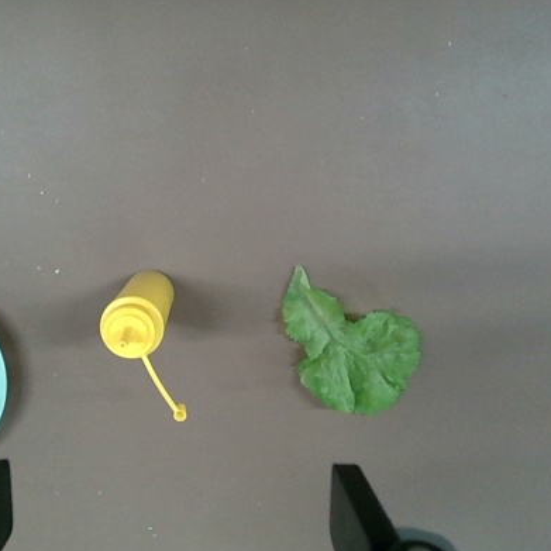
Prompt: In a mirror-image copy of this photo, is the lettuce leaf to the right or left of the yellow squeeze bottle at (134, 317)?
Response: left

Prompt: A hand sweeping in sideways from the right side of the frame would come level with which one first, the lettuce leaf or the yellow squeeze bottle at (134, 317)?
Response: the lettuce leaf

